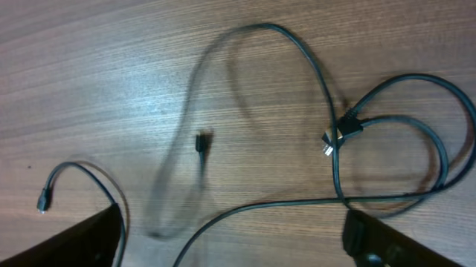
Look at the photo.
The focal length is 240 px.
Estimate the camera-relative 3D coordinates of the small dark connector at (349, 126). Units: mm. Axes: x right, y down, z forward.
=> [116, -7, 244]
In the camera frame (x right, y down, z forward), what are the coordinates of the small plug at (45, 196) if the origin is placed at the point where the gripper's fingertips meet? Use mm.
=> [-294, 65, 276]
